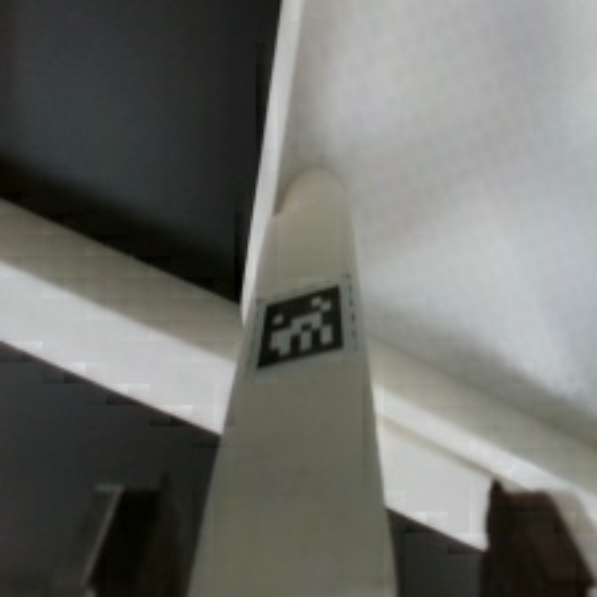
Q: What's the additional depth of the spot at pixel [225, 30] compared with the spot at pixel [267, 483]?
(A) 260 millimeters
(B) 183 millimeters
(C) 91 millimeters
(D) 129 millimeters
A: C
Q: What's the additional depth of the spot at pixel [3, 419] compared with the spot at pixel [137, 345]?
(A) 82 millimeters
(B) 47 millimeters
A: B
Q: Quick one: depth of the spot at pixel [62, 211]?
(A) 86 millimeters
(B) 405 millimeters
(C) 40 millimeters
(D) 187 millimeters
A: D
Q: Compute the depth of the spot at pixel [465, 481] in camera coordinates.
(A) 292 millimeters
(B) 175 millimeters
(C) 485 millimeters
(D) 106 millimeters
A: B
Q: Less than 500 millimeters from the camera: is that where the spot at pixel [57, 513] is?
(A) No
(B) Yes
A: B
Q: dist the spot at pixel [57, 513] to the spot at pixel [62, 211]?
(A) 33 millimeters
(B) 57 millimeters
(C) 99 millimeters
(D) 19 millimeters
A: C
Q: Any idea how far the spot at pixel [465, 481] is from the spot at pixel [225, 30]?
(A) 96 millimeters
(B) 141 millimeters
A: B
